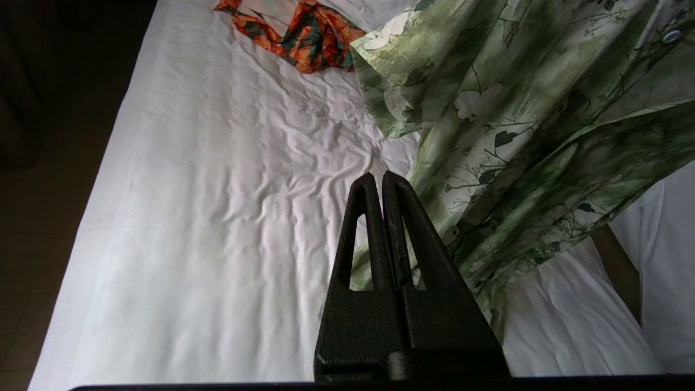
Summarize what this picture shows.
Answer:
A black two-fingered gripper points over a wrinkled white bed surface with a green leaf-patterned fabric on the right and an orange patterned fabric near the top.
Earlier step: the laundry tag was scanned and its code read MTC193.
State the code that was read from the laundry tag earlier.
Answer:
MTC193
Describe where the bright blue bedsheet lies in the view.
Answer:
The bedsheet is white, not bright blue, and it spreads across most of the view beneath the fabrics.
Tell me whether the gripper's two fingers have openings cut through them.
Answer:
Yes, they do.
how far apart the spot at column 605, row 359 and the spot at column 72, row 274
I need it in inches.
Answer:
39.3 inches
